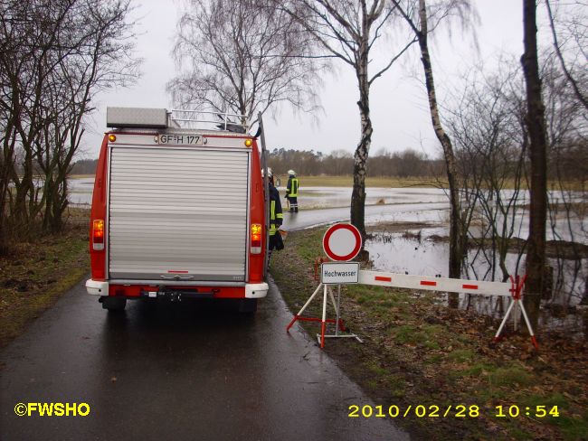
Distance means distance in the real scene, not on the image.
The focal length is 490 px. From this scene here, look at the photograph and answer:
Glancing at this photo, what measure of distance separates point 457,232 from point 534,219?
4067 millimetres

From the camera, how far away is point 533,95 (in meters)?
5.88

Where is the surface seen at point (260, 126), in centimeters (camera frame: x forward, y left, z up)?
(724, 48, 138)

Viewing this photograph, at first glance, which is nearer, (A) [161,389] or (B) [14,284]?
(A) [161,389]

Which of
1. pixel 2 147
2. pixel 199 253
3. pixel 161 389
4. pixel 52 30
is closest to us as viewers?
pixel 161 389

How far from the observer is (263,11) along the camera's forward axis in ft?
40.3

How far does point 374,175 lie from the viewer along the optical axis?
78625mm

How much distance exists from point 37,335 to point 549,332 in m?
6.92

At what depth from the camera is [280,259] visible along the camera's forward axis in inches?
478

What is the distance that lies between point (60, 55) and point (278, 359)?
405 inches

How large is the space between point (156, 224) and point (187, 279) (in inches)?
31.0

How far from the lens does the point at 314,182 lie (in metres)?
71.6

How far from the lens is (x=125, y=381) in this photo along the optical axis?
15.4ft

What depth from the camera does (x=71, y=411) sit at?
4.05m

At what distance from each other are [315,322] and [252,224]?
188 centimetres

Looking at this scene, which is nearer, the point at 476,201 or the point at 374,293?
the point at 374,293

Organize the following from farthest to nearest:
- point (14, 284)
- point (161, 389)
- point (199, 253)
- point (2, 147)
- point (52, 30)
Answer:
1. point (2, 147)
2. point (52, 30)
3. point (14, 284)
4. point (199, 253)
5. point (161, 389)

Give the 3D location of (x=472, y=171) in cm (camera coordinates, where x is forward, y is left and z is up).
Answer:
(1042, -376, 104)

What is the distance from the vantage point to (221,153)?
6176mm

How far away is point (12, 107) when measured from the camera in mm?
11609

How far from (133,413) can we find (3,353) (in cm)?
229

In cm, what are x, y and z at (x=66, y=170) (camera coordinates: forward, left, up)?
(1664, 765, 169)

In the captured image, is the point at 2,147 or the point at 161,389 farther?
the point at 2,147
